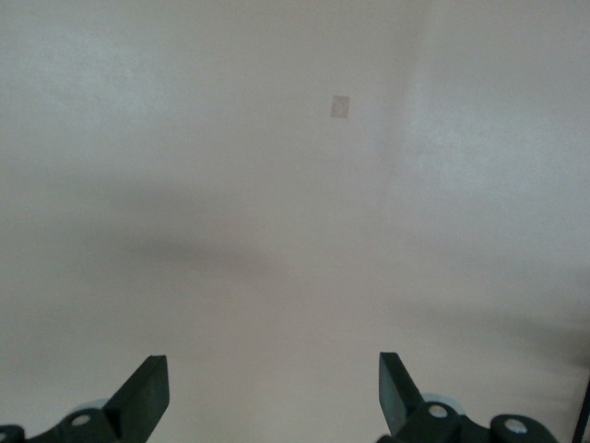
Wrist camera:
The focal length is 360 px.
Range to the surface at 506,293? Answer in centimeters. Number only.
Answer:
53.4
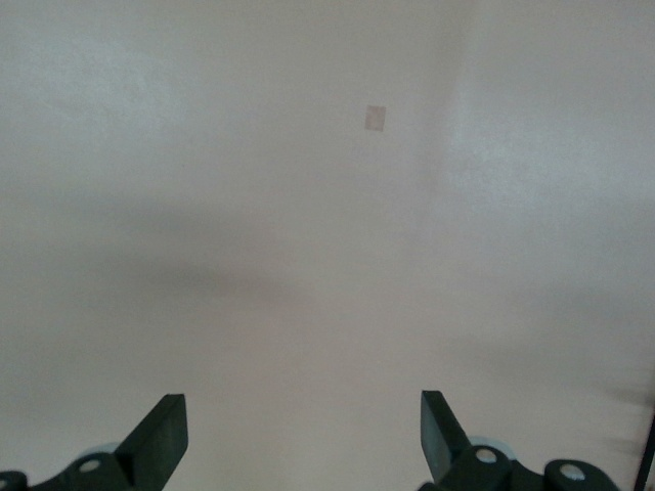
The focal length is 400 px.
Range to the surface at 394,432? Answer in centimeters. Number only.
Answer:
56.9
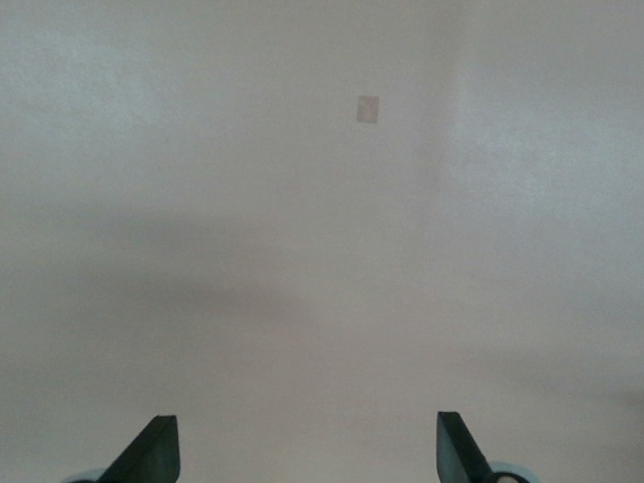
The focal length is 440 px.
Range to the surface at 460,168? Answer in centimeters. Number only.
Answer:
50.3
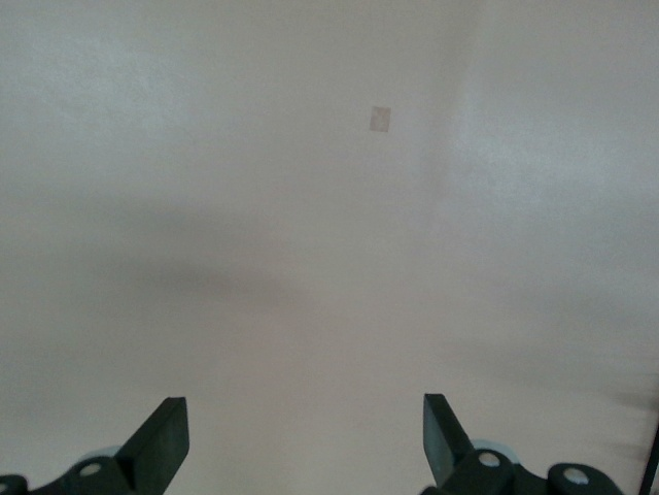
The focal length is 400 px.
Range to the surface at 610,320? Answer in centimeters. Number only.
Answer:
53.1
